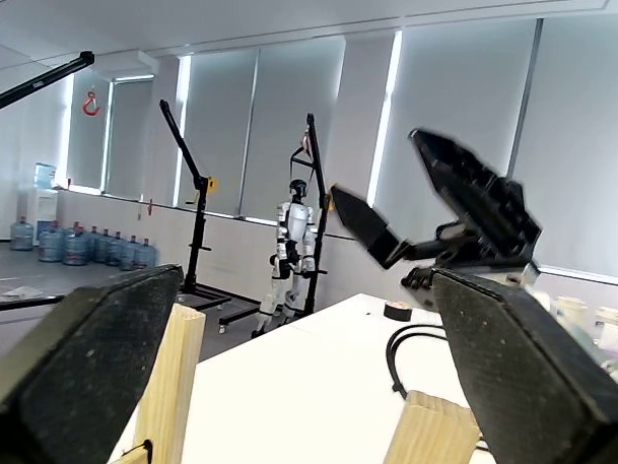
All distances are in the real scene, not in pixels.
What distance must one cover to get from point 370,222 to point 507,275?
9.3 centimetres

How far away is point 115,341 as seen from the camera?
0.07 m

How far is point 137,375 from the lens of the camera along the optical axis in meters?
0.07

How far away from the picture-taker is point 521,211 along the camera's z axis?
0.595 feet

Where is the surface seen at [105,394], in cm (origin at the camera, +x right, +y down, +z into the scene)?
(-4.2, 3.3, 6.2)

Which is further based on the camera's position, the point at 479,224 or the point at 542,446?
the point at 479,224

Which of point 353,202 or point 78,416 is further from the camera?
point 353,202

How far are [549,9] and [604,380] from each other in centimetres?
272.7

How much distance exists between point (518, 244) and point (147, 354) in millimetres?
195

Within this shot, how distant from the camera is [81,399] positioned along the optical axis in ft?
0.18

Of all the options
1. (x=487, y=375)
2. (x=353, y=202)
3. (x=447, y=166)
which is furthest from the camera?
(x=353, y=202)

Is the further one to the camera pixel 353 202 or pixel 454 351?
pixel 353 202

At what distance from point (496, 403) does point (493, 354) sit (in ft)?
0.03

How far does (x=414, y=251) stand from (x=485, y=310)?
16.1cm

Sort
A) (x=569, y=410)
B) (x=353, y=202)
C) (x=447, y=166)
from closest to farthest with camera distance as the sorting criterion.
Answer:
(x=569, y=410) → (x=447, y=166) → (x=353, y=202)

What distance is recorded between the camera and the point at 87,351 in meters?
0.06

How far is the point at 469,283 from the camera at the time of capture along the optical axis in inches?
3.08

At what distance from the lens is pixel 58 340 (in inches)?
2.02

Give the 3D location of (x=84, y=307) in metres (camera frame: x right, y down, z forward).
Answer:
(-0.044, 0.015, 0.061)

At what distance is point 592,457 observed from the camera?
0.136 feet

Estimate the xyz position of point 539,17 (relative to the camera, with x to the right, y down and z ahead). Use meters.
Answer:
(1.453, -1.347, 1.987)

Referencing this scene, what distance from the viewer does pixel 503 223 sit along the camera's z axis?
0.572ft
